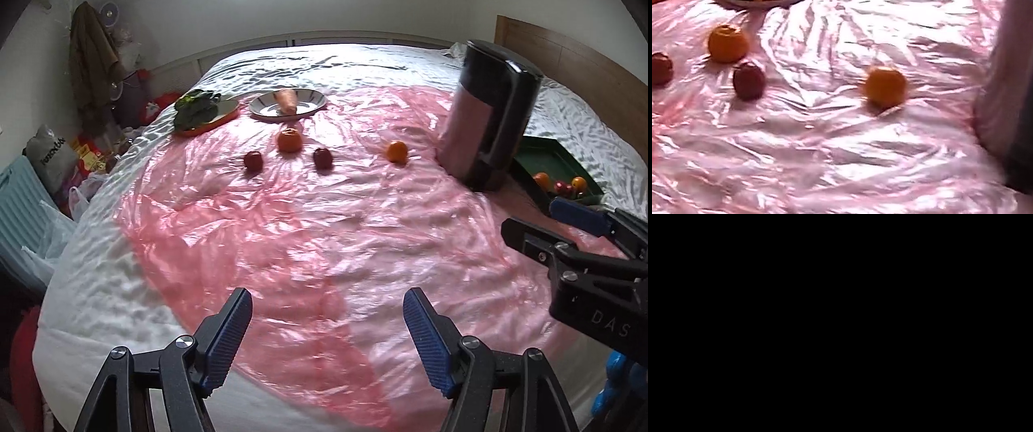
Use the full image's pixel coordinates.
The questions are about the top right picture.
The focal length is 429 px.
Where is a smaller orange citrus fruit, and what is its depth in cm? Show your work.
Location: (886, 87)
Edges: (863, 95), (906, 78)
Span in the image = sqrt((906 - 863)^2 + (95 - 78)^2) = 46 px
True span ≈ 4.2 cm
Depth = focal length * true span / span in the image = 429 * 4.2 / 46 = 39.2 cm
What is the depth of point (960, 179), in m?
0.31
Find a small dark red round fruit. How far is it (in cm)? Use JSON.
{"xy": [658, 68], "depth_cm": 40.9}
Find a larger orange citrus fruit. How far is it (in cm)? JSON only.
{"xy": [728, 41], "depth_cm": 43.4}
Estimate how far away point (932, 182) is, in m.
0.30
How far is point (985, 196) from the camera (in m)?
0.30
